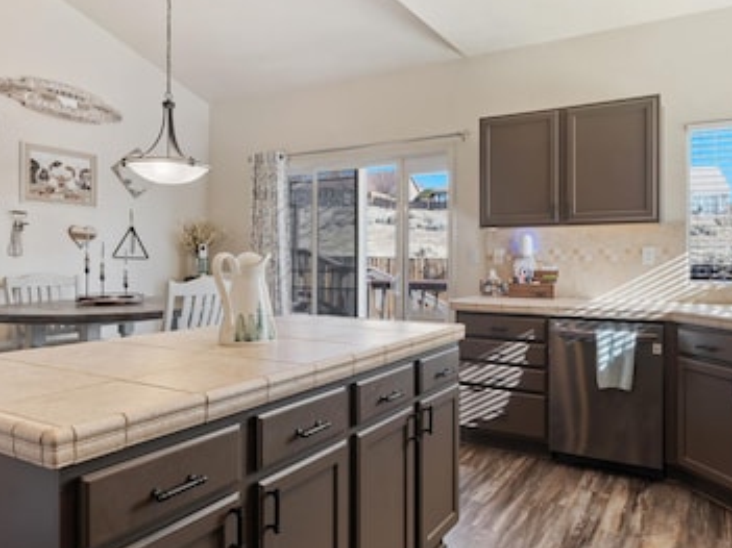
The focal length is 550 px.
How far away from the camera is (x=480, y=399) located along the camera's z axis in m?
3.40

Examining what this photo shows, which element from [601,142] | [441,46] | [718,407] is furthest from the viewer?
[441,46]

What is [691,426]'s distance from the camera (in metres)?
2.62

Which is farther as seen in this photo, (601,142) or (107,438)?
(601,142)

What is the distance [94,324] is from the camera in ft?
10.9

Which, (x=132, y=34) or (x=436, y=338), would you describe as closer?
(x=436, y=338)

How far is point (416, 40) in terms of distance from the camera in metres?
3.97

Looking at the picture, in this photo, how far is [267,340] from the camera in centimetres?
182

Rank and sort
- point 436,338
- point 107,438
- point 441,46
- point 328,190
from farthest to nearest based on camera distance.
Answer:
point 328,190 > point 441,46 > point 436,338 > point 107,438

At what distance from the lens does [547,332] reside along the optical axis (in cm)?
311

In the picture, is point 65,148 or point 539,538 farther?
point 65,148

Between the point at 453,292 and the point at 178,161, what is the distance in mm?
2130

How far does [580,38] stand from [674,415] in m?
2.49

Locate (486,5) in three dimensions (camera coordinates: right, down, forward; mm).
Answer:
(744, -1628, 3169)

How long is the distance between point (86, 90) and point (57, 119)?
13.7 inches

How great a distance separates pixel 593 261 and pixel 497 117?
3.83 ft

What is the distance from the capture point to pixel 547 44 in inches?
144

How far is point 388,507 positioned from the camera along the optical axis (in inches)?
71.6

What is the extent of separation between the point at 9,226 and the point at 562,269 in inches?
156

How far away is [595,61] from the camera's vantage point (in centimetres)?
347

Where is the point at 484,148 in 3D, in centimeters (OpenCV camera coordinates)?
(82, -85, 357)

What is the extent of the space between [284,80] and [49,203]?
82.8 inches

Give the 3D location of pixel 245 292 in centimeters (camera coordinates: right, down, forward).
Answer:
(-37, 6, 179)
